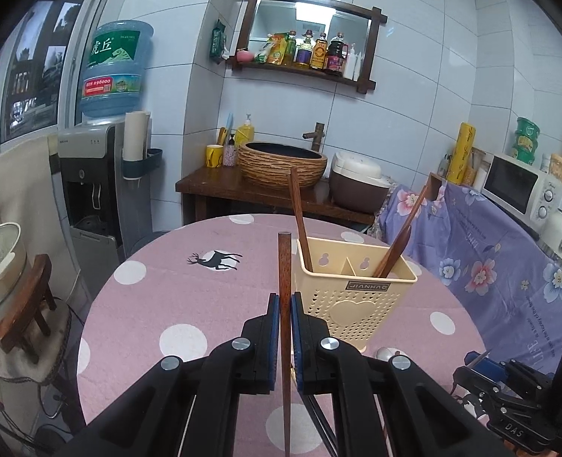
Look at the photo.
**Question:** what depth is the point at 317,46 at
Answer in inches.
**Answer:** 33.4 inches

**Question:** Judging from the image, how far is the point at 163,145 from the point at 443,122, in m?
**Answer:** 1.497 metres

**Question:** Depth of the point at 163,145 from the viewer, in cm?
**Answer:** 81.4 centimetres

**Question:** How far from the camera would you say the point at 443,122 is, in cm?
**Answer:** 101.7 centimetres

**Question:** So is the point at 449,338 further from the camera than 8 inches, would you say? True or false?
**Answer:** True

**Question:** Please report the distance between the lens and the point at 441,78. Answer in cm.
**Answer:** 88.4 centimetres

